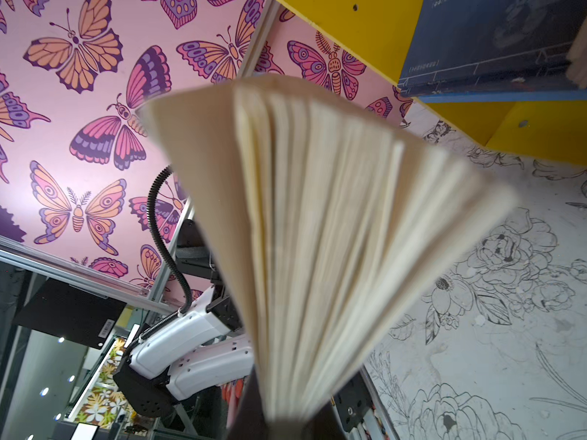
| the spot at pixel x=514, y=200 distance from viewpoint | 32.0 cm. |
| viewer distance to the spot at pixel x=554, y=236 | 27.7 cm. |
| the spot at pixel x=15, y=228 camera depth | 61.0 cm. |
